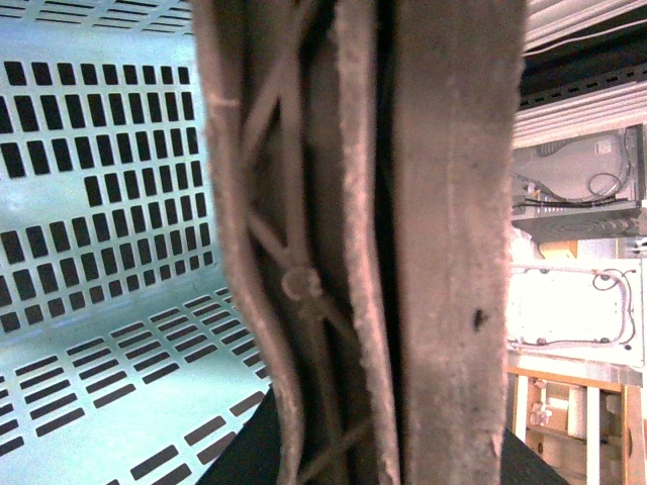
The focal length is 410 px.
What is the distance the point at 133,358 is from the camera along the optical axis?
0.852 feet

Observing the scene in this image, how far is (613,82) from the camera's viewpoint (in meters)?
0.59

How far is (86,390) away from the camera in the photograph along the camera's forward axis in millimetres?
238

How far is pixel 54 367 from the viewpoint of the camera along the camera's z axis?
0.26m

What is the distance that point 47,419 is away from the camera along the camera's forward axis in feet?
0.72

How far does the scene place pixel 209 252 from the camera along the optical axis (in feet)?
1.02
